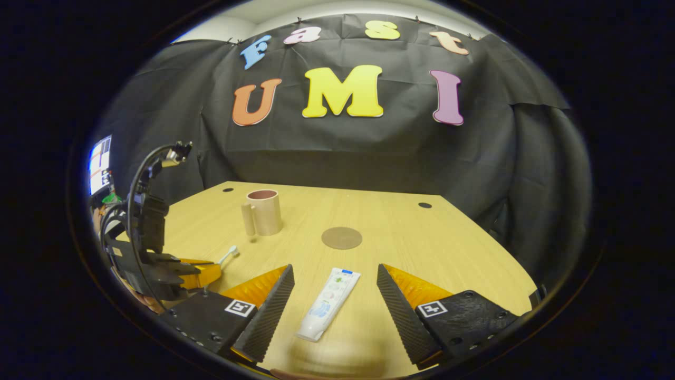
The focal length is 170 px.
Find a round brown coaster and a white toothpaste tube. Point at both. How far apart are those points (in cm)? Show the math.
Round brown coaster: at (341, 238), depth ≈ 38.4 cm
White toothpaste tube: at (327, 304), depth ≈ 19.3 cm
Difference across the image ≈ 6.4 cm
Depth difference = 38.4 - 19.3 = 19.1 cm
Total distance = √(difference across the image² + depth difference²) = √(6.4² + 19.1²) = 20.1 cm
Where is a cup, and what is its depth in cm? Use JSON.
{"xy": [263, 212], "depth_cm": 35.2}
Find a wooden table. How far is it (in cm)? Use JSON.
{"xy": [401, 248], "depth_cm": 34.3}
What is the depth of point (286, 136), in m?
0.727
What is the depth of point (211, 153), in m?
0.809
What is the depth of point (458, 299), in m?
0.060
